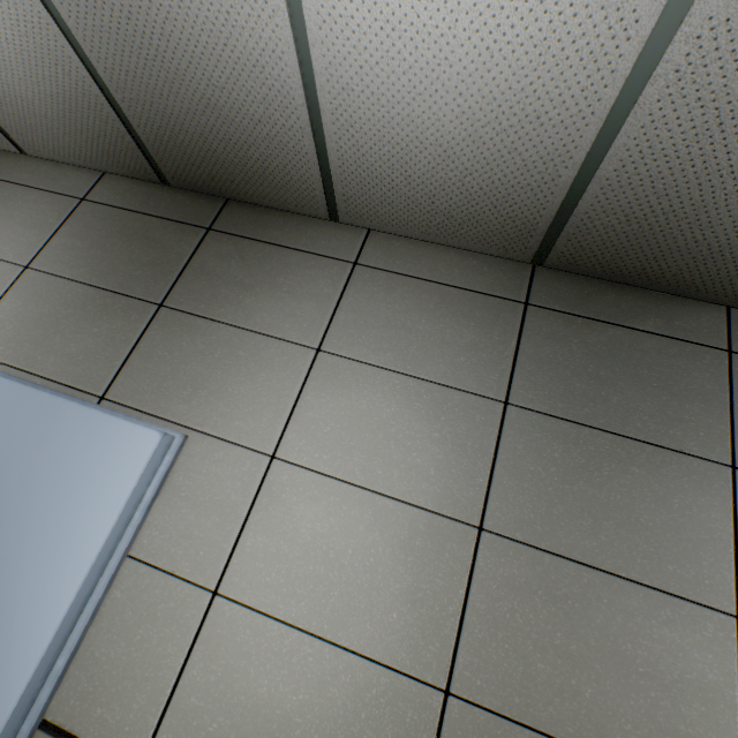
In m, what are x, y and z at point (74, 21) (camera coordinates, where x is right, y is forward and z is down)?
(-1.09, 1.37, -1.29)

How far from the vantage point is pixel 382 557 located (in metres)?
1.29

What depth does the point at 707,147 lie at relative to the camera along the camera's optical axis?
3.57 ft

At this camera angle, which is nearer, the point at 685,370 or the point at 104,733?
the point at 104,733

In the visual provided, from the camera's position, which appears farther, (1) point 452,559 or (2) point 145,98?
(2) point 145,98

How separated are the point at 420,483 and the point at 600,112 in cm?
132

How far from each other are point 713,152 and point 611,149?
0.27 meters

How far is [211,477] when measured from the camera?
1.43m

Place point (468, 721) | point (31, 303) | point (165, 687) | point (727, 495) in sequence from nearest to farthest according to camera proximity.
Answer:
point (468, 721)
point (165, 687)
point (727, 495)
point (31, 303)

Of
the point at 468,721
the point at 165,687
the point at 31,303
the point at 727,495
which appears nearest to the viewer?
the point at 468,721

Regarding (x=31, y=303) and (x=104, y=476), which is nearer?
(x=104, y=476)

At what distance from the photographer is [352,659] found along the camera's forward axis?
3.87ft

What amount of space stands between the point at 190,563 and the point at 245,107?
174cm

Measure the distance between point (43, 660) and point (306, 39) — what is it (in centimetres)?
202

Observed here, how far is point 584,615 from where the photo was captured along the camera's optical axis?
1190mm

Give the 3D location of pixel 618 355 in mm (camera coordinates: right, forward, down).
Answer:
(1036, 1531, -55)

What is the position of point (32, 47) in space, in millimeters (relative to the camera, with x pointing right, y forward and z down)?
(-1395, 1531, -1333)

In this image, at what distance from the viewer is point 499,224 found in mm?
1570

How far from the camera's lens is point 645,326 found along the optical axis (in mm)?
1575

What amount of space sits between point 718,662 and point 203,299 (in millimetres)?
2315

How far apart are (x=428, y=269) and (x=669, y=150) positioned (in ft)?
3.00

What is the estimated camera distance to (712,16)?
857mm

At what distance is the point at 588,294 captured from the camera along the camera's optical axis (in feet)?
5.42
